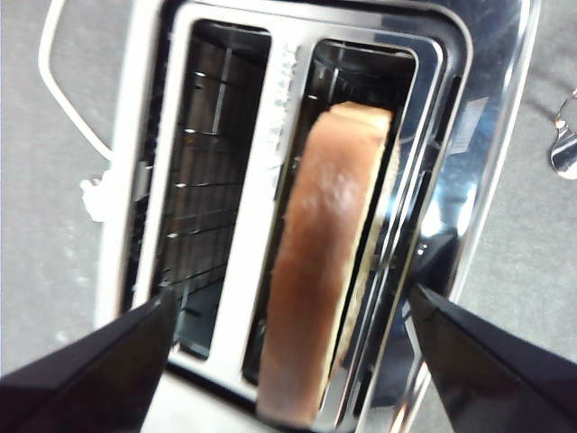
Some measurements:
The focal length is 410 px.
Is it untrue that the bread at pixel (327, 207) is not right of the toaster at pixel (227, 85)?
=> yes
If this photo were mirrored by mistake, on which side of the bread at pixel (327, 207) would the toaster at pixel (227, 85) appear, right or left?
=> right
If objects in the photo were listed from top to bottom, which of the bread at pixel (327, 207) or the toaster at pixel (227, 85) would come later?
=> the bread
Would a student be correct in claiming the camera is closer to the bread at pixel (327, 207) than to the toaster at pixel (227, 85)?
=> yes
